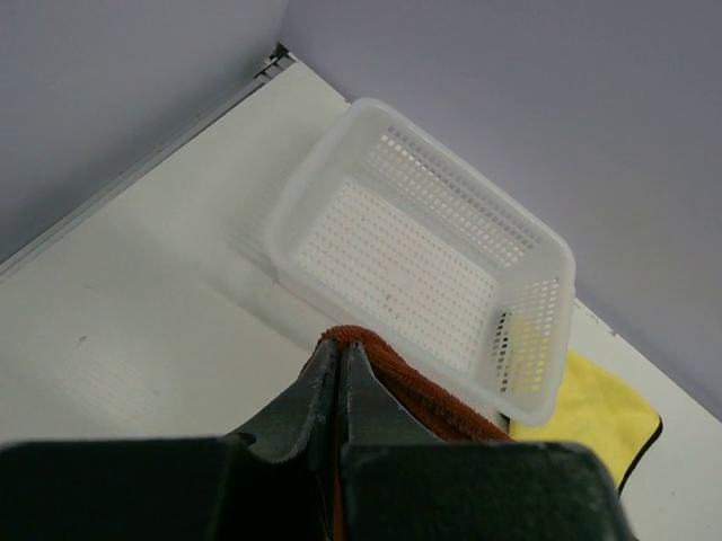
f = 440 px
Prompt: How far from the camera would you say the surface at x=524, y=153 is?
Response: 58.6 centimeters

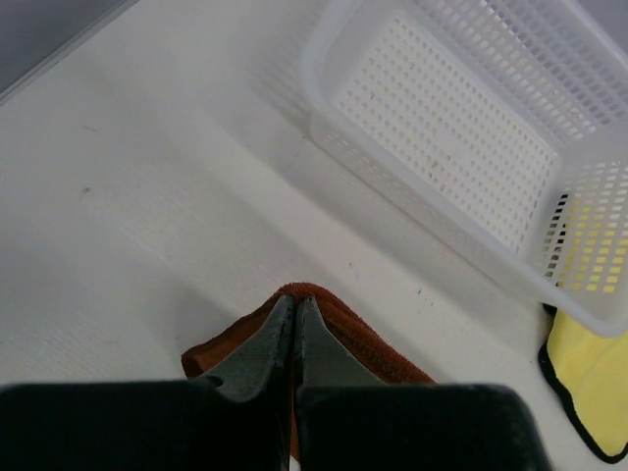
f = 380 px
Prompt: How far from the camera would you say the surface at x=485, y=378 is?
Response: 38.6 centimeters

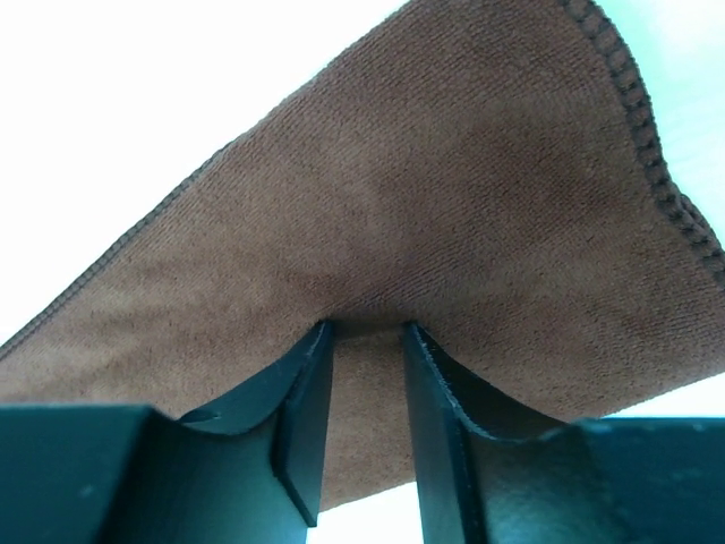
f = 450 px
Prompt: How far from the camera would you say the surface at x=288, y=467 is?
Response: 7.7 centimeters

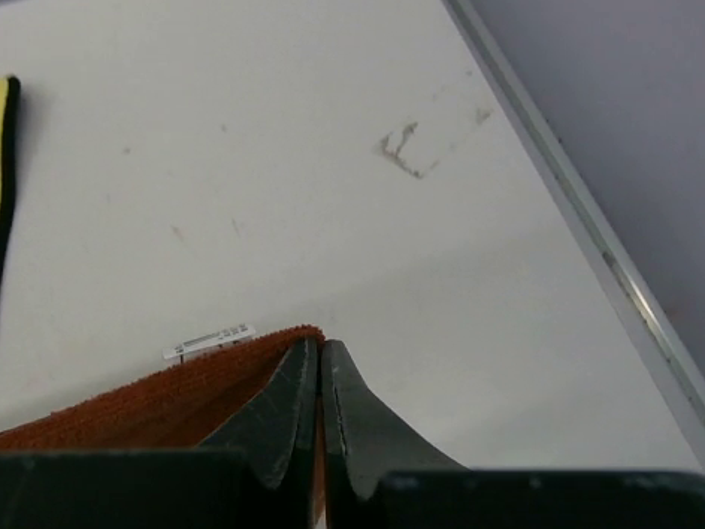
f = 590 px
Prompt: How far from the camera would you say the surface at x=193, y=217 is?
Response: 42.0 centimeters

